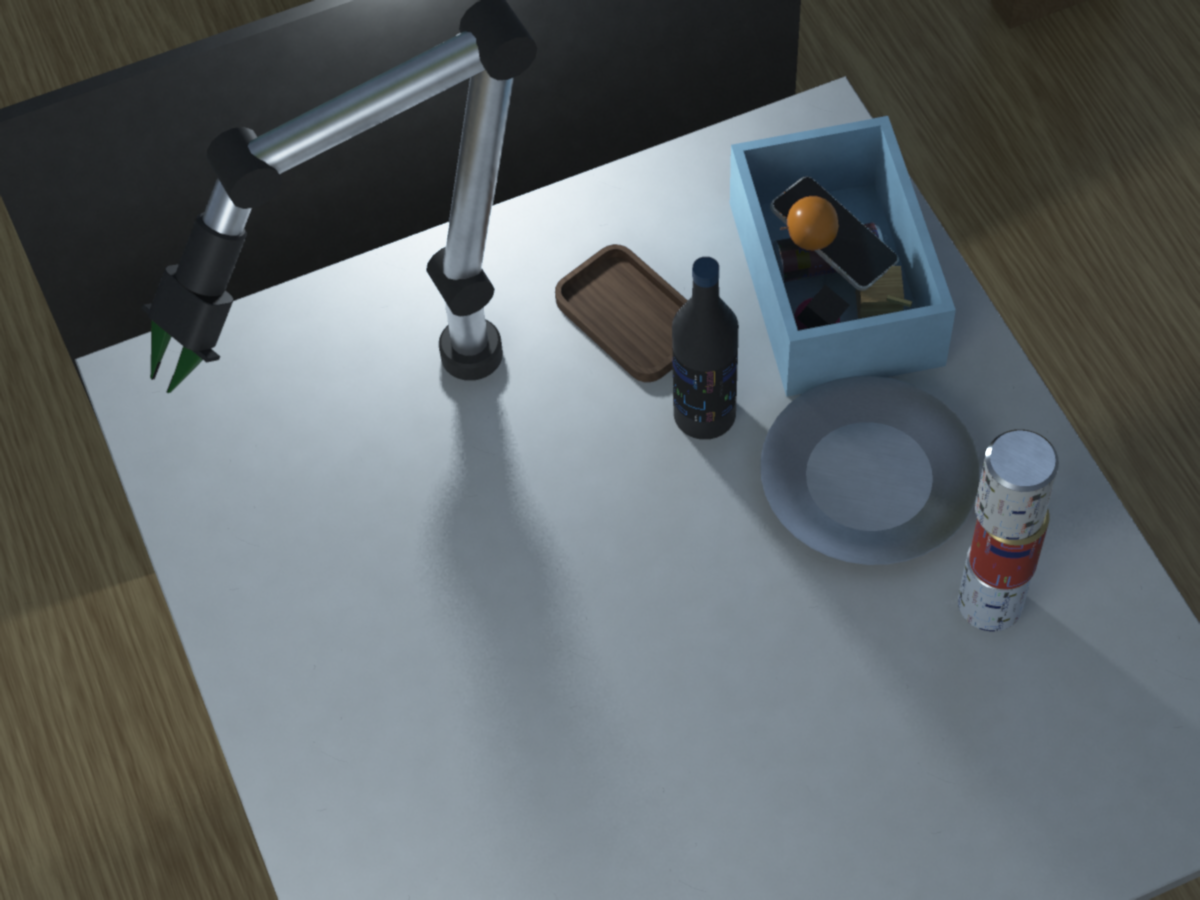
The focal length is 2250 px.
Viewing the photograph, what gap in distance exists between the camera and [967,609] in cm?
254.3

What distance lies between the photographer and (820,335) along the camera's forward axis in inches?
103.63

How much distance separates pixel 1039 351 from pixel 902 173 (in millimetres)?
1051

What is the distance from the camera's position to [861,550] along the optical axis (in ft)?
8.538

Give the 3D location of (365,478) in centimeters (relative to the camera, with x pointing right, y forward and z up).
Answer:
(-28.0, 269.4, -3.4)

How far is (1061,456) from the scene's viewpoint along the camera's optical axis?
2675mm

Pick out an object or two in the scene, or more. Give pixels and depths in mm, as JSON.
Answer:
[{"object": "block", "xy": [823, 309], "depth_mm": 2680}, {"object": "can", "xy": [1016, 484], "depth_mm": 2279}]

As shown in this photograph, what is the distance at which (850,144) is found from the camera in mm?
2811

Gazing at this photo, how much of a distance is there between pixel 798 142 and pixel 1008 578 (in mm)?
656

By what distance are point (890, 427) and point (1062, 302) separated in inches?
46.26

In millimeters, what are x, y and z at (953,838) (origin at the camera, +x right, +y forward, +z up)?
(382, 2434, -420)

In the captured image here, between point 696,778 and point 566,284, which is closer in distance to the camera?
point 696,778

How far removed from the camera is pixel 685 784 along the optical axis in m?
2.477

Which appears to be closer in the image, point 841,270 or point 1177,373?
point 841,270

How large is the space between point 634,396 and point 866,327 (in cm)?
30.0

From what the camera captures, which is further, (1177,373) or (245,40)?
(1177,373)

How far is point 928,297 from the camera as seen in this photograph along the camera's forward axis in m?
2.714

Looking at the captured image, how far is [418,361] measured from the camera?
277.8 centimetres
